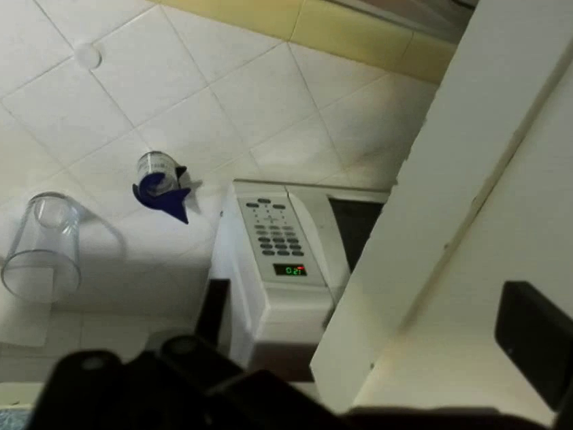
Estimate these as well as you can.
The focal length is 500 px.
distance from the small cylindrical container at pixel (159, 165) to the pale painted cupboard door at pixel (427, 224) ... 41.4 cm
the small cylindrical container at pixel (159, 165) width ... 7.1 cm
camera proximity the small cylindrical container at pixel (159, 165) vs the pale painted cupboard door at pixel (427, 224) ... the pale painted cupboard door
